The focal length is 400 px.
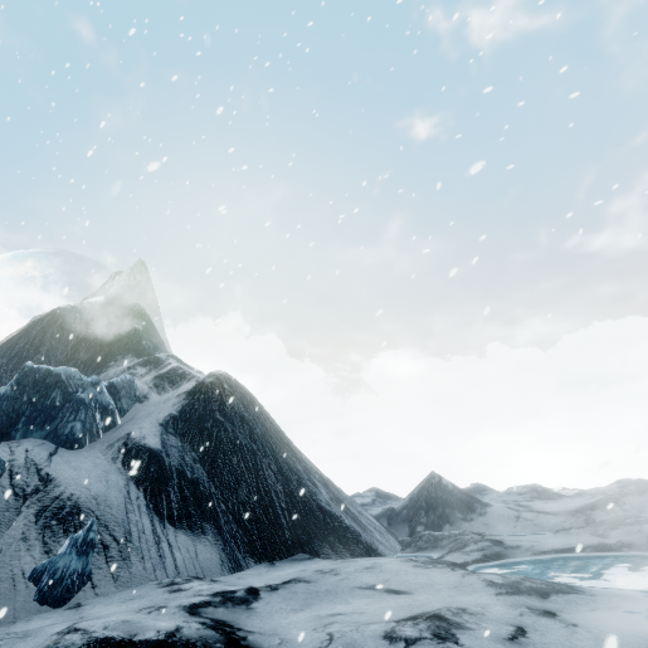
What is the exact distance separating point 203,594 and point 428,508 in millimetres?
21713

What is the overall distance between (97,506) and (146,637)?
933 centimetres

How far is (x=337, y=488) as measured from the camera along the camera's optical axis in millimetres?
23658

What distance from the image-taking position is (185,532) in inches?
568

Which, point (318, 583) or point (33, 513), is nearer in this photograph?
point (318, 583)

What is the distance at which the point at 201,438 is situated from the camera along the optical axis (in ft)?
63.7

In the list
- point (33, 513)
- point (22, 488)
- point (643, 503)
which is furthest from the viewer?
point (643, 503)

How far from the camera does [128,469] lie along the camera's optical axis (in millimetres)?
16277

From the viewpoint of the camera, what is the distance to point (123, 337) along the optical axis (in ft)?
118

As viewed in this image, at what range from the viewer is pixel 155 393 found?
25411 mm

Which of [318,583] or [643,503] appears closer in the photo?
[318,583]

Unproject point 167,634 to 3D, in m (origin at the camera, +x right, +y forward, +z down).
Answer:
(-2.52, 6.17, 5.01)

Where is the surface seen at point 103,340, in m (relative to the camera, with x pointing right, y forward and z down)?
(-21.08, 36.83, 1.70)

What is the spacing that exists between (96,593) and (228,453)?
8.66 meters

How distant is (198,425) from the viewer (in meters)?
20.0

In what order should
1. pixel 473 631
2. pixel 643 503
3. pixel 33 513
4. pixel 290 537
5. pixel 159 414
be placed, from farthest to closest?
pixel 643 503, pixel 159 414, pixel 290 537, pixel 33 513, pixel 473 631

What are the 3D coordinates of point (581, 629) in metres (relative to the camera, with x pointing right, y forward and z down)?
(4.16, 6.78, 5.01)

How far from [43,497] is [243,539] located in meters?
7.48

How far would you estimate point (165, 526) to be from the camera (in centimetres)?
1430

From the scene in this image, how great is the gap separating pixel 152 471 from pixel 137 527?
10.5 ft

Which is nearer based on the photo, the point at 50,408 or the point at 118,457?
the point at 118,457

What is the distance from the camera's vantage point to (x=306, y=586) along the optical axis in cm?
1064

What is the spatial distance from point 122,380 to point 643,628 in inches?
963
